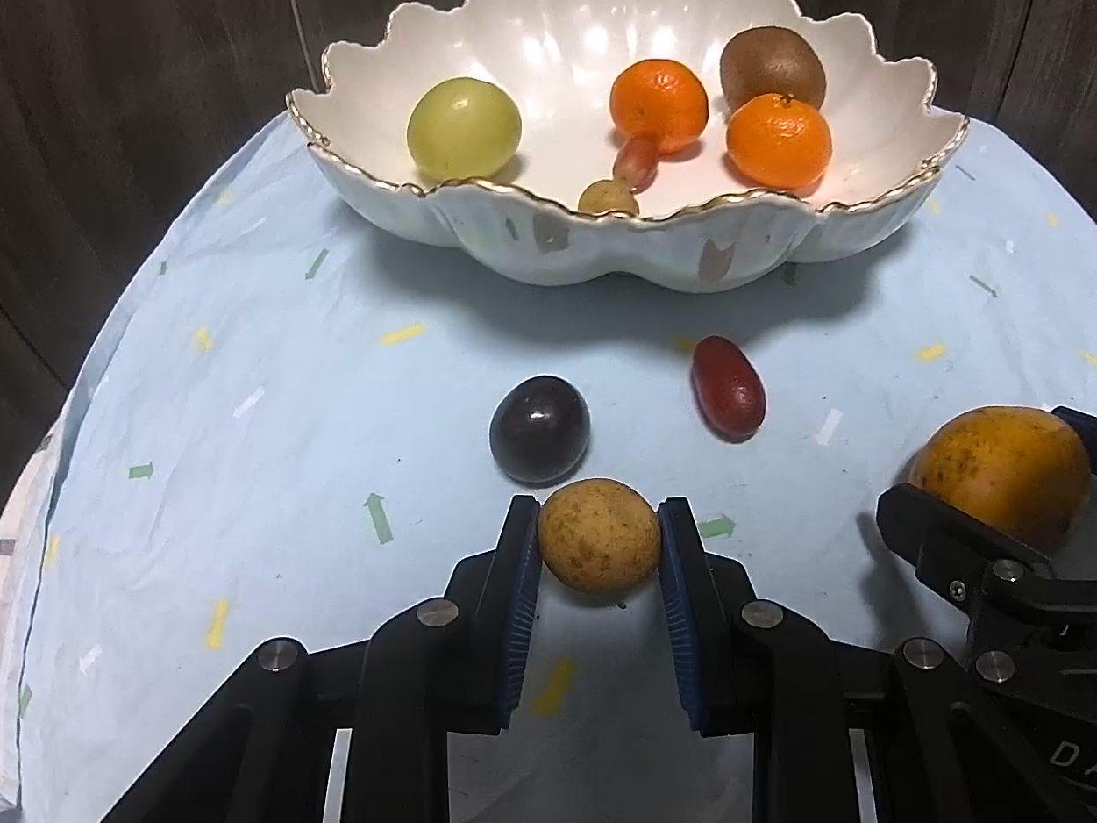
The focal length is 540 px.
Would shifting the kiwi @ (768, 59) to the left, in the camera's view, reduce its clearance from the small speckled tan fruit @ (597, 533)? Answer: yes
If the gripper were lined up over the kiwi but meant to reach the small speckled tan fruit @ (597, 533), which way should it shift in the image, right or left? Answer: left
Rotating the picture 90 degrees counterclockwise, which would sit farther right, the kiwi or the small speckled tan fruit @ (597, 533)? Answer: the small speckled tan fruit
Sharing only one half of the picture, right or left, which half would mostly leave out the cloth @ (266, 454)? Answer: right
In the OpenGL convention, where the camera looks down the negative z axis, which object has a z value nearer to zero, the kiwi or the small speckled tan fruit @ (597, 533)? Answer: the small speckled tan fruit
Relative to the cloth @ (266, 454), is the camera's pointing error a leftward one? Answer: no
